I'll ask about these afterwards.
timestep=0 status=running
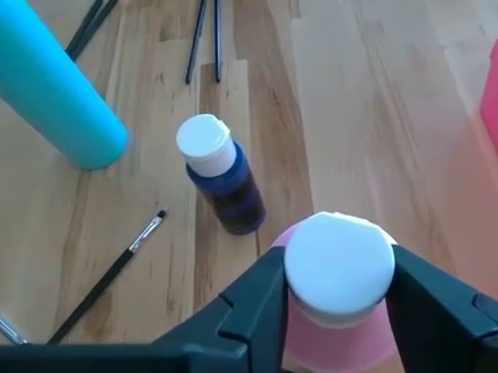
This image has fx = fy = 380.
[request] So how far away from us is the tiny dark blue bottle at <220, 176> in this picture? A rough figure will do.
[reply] 210 mm
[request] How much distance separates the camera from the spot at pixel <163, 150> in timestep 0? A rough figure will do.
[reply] 327 mm
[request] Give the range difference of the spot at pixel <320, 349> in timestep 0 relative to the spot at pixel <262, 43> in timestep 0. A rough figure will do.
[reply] -261 mm
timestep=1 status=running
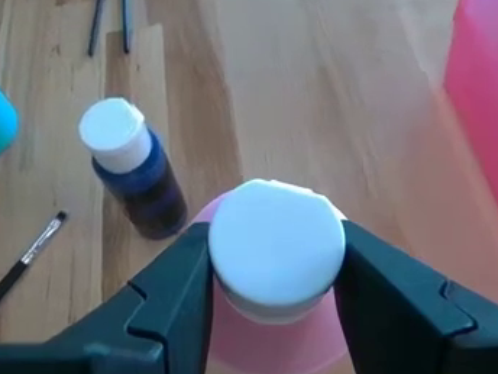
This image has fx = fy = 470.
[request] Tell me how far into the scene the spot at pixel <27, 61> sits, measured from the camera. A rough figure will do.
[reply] 348 mm
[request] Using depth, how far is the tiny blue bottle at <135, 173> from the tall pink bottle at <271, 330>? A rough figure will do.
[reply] 125 mm
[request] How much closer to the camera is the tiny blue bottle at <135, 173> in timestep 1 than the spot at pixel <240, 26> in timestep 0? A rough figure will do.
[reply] 174 mm
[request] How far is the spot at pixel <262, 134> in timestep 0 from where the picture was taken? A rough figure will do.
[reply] 315 mm
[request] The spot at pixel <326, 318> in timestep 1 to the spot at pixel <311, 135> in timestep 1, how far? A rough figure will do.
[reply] 206 mm
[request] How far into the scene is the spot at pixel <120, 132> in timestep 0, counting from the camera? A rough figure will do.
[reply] 330 mm
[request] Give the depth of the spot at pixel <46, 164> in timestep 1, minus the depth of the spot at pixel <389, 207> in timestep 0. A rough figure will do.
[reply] 43 mm
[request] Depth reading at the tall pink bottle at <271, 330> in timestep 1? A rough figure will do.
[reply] 106 mm
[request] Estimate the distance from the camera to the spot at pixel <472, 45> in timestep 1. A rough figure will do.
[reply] 262 mm
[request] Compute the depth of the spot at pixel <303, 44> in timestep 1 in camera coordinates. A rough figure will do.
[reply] 339 mm
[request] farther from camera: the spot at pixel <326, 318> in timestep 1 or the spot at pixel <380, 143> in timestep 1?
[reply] The spot at pixel <380, 143> in timestep 1
